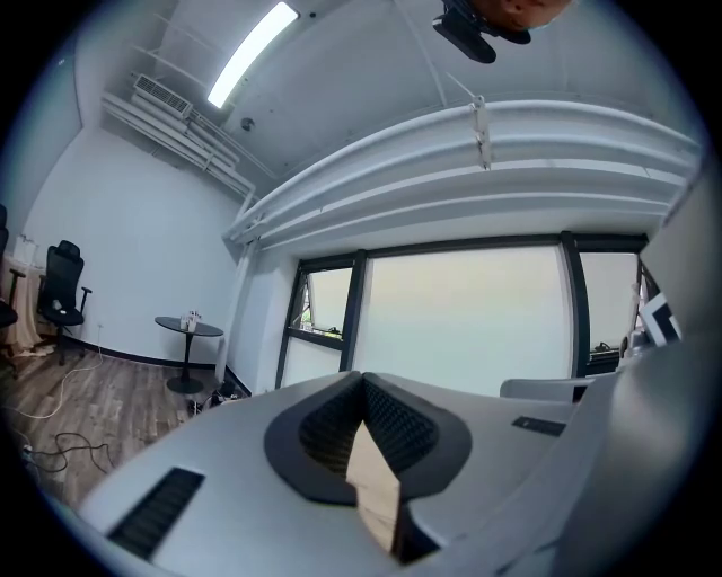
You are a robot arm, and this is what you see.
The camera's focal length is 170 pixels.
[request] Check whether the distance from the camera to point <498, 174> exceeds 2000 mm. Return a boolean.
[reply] false
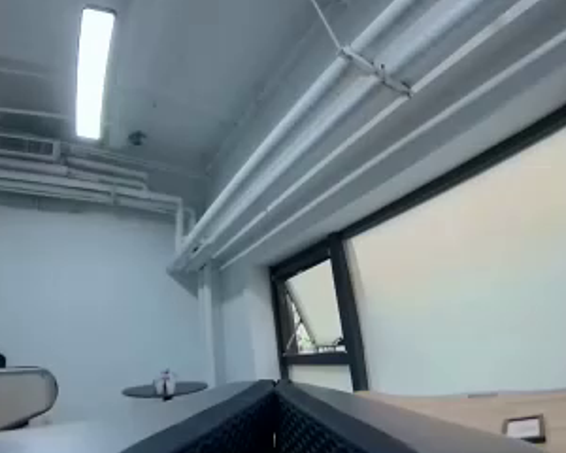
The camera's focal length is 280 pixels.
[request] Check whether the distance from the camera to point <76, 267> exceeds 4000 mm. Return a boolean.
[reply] false
